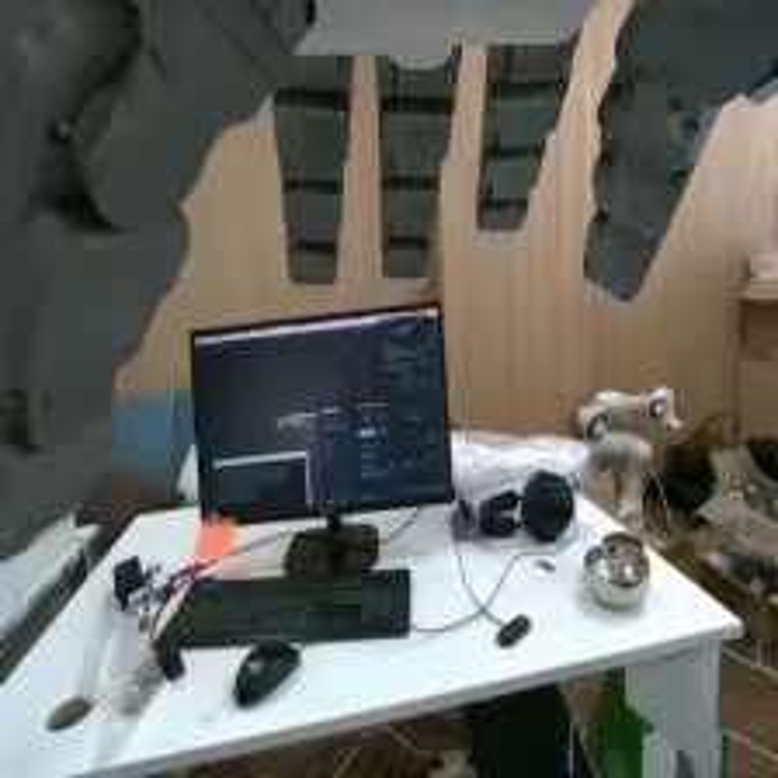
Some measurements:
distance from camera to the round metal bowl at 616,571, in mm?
The round metal bowl at 616,571 sits about 831 mm away.
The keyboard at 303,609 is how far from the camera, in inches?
Looks like 34.2 in.
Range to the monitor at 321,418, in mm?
Its depth is about 1019 mm.
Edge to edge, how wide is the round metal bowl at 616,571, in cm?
10.1 cm wide.
